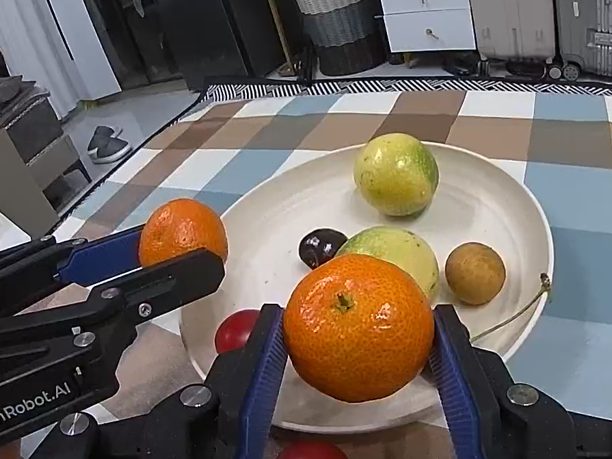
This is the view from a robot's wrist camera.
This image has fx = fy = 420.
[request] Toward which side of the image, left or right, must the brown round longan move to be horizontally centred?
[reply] Left
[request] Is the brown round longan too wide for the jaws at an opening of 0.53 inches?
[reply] Yes
